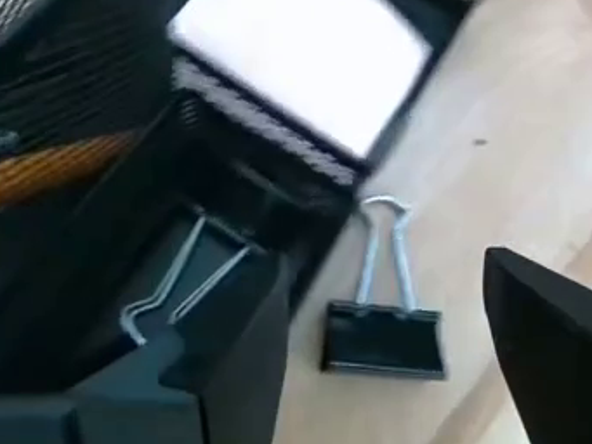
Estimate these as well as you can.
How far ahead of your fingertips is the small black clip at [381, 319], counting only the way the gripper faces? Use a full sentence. For the fingertips to be even with the small black clip at [381, 319], the arm must advance 43mm.
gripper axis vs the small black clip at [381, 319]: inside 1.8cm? No.
